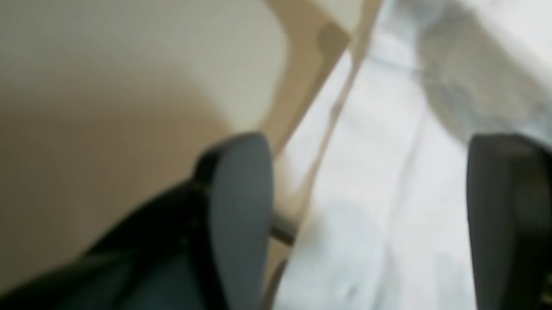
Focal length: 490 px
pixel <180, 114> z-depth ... 19.4 centimeters
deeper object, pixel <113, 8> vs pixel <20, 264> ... Pixel <113, 8>
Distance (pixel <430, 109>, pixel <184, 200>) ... 12.7 centimeters
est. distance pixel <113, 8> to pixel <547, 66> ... 17.9 centimeters
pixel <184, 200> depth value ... 9.1 centimeters
